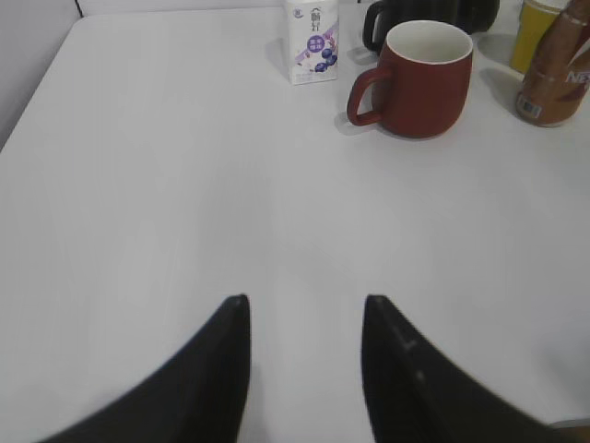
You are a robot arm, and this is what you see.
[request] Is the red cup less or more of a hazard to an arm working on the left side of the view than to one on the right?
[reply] less
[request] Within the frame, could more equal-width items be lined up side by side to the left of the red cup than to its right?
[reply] yes
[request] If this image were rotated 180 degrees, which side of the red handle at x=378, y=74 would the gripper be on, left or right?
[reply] right
